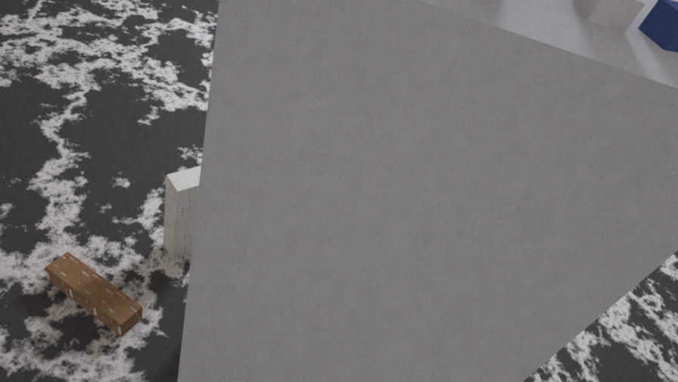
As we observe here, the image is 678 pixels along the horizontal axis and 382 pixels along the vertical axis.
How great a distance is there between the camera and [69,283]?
0.794 metres

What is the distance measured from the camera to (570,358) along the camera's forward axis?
100.8 cm

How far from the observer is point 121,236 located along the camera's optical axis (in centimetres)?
92.6

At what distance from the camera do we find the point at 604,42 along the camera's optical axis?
12.34 inches

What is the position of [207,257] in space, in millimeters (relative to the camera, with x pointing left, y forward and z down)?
(121, 462, 61)

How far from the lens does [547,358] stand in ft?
1.611

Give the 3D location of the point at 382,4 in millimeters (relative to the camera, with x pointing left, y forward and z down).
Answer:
(-25, 283, -106)

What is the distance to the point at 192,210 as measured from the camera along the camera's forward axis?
33.61 inches

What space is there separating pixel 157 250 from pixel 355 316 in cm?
56.0

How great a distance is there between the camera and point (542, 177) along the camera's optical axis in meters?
0.347

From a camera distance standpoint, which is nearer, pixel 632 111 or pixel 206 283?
pixel 632 111

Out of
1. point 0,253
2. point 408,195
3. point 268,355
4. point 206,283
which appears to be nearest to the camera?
point 408,195

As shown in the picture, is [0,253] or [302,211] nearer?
[302,211]

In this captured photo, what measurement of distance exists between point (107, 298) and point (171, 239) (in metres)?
0.145

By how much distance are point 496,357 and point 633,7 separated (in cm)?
33.9

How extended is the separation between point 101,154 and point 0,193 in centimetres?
19.7

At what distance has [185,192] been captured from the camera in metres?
0.810

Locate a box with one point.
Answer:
(94,293)
